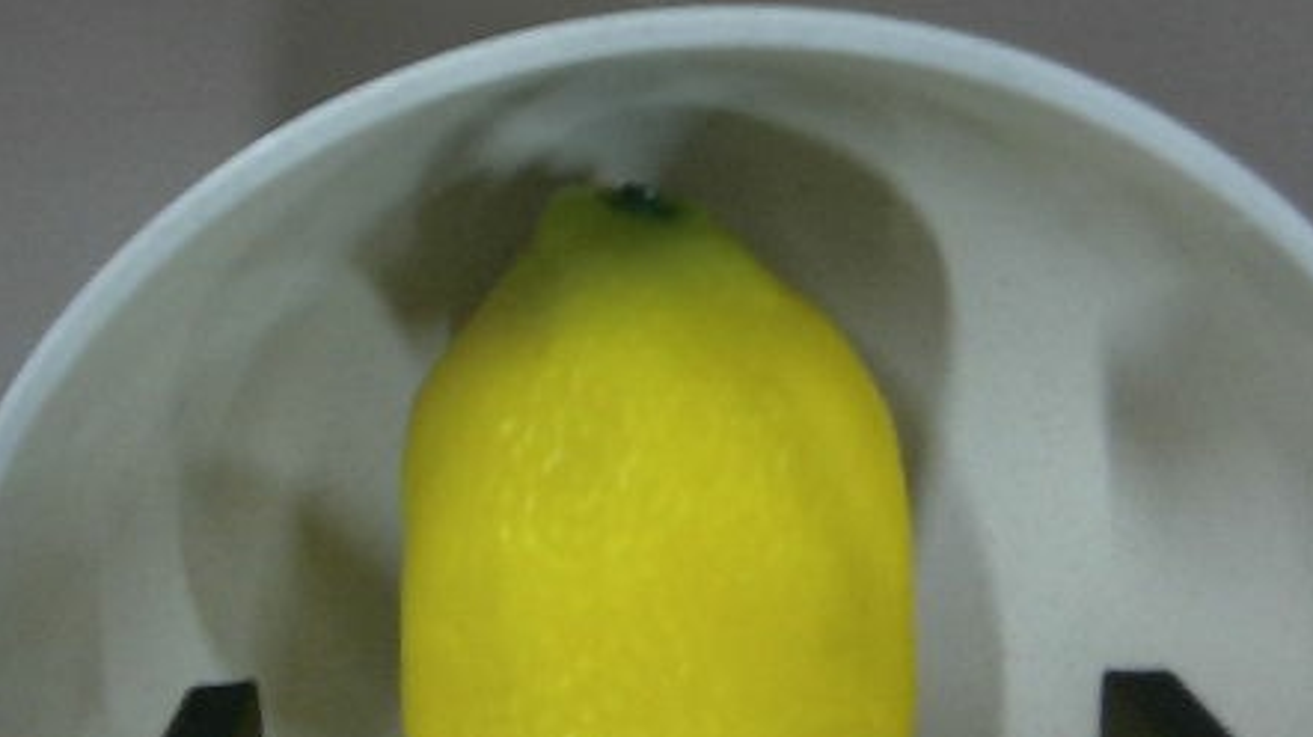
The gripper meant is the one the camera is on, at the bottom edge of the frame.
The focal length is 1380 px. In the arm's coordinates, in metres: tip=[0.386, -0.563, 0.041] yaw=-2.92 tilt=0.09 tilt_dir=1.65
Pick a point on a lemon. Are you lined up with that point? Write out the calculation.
Lemon: pixel (660, 589)
Spot straight below the gripper: (672, 708)
Gap right in the picture ≈ -0.002 m
Gap up in the picture ≈ 0.021 m
Picture right, in the arm's axes = (cos(yaw), sin(yaw)) = (cos(-2.92), sin(-2.92)) = (-0.976, -0.220)
Picture up, in the arm's axes = (-sin(yaw), cos(yaw)) = (0.220, -0.976)
Move = gap right * picture right + gap up * picture up = -0.002 * (-0.976, -0.220) + 0.021 * (0.220, -0.976) = (0.007, -0.020) m
Target = tip + move = (0.386, -0.563) + (0.007, -0.020) = (0.393, -0.583) m
Length of the move = sqrt(0.007^2 + (-0.020)^2) = 0.021 m
Lined up (within 0.02 m)? 0.021 >= 0.02, so no
